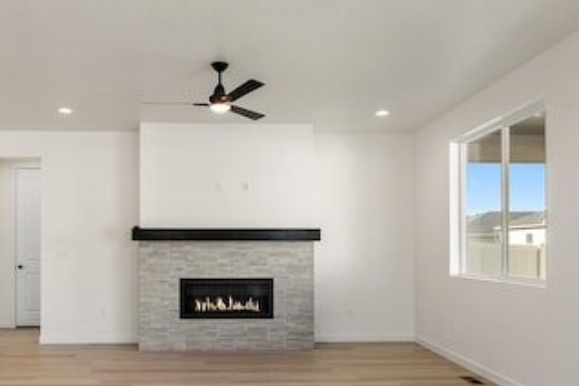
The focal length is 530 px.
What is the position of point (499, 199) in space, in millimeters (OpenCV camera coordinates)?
(1909, 75, 5022)

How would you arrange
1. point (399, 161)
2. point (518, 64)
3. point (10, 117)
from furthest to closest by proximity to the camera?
point (399, 161) → point (10, 117) → point (518, 64)

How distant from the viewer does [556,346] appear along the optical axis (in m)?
3.84

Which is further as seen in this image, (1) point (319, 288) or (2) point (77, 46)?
(1) point (319, 288)

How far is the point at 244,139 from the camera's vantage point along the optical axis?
6308 millimetres

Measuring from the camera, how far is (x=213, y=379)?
15.3ft

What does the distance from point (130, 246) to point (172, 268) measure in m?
0.78

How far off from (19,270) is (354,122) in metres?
5.23

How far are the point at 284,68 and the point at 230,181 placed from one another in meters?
2.23

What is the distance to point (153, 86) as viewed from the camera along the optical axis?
4720mm

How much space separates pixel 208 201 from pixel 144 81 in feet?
6.58

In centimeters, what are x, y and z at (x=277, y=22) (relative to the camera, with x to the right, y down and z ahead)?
(-9, -106, 343)

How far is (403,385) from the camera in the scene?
4.56 m

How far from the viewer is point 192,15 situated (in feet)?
10.8

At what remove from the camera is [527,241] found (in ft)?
14.9

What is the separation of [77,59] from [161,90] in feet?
3.11

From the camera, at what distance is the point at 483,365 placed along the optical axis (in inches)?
193

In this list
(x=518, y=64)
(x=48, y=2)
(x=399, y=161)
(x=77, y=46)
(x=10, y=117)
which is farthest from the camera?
(x=399, y=161)

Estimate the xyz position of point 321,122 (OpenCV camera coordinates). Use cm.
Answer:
(35, -81, 636)

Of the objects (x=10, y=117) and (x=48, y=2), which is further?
(x=10, y=117)

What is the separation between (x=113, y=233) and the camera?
6.47m

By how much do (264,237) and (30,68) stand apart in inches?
119

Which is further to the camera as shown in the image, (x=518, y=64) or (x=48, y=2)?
(x=518, y=64)
